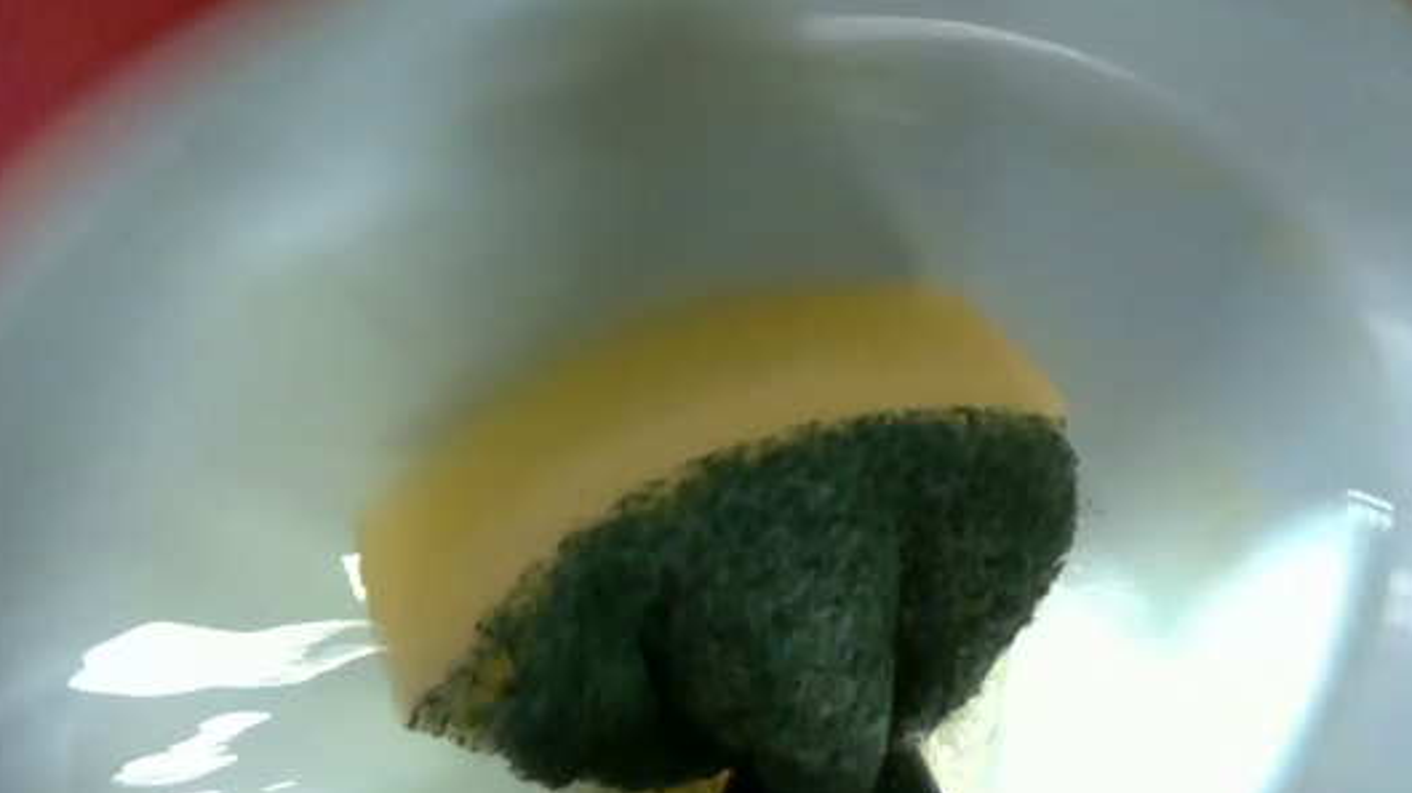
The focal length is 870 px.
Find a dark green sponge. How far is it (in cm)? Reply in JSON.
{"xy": [762, 626], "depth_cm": 7.4}
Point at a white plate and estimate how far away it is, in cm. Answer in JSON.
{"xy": [1183, 145], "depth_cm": 9.1}
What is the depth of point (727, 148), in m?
0.08
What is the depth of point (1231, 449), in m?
0.11
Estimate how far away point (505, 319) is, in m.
0.08
